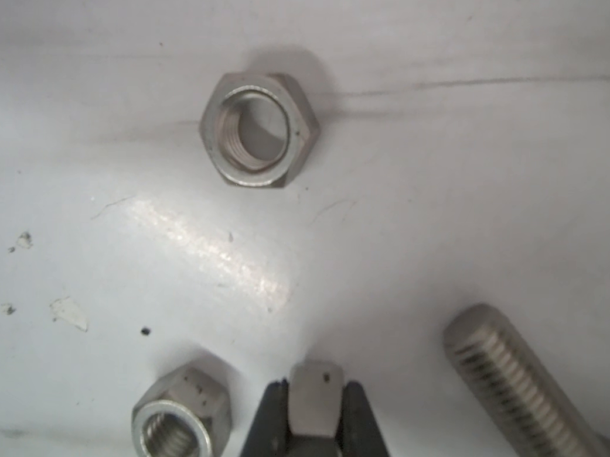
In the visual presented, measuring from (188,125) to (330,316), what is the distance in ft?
0.194

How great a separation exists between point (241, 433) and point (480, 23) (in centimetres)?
11.9

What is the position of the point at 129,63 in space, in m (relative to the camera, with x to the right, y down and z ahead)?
(-0.045, -0.040, 0.098)

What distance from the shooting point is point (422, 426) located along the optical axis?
0.358 ft

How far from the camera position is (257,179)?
0.086m

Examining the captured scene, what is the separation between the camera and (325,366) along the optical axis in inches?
4.12

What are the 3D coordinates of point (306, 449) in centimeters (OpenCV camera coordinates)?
(0.0, 4.2, 8.8)

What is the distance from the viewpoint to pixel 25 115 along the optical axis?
0.354ft

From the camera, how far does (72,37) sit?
0.324 ft

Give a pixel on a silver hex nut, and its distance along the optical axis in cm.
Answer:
(313, 416), 9.1 cm

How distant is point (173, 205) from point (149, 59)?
36mm

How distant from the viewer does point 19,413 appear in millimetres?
138

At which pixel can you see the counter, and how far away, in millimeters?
(5, 1), 100 millimeters

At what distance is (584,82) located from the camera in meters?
0.078

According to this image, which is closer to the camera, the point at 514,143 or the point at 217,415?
the point at 514,143

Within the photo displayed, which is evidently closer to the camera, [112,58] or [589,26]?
[589,26]

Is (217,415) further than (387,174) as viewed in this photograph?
Yes

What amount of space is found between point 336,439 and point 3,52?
125 mm

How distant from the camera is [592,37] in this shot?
2.99 inches
